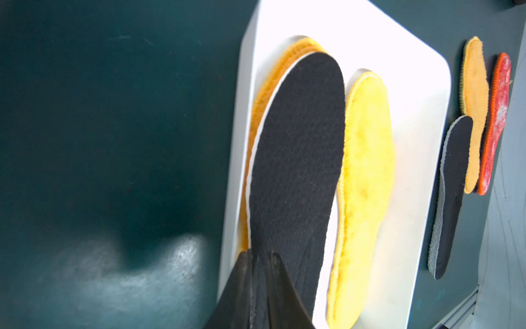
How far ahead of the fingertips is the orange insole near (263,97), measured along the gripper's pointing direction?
about 4.9 cm

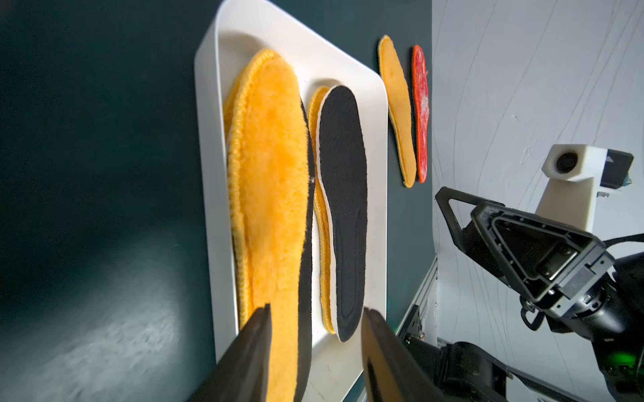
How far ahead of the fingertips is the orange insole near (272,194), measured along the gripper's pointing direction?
about 5.4 cm

